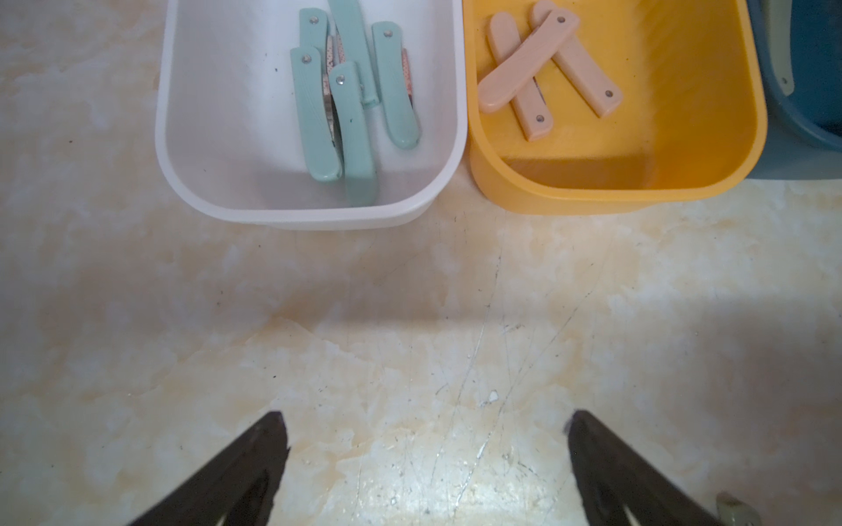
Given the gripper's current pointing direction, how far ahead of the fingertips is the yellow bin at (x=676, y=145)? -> 154 mm.
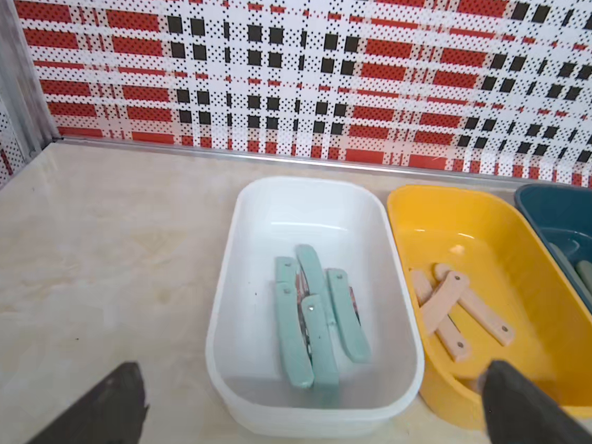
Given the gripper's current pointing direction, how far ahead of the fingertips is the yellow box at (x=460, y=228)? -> 323 mm.
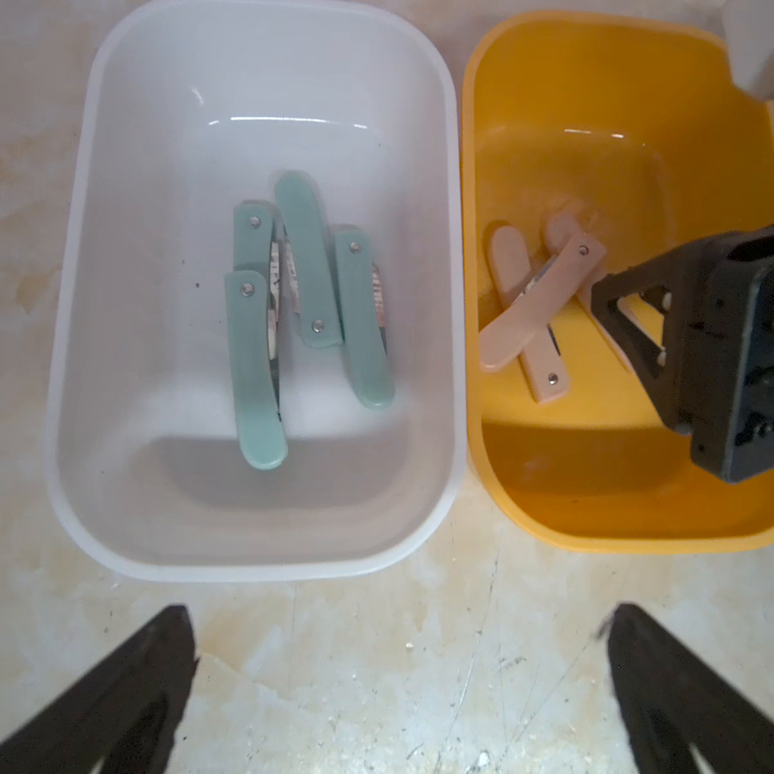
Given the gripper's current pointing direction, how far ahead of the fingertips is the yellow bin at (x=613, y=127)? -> 251 mm.
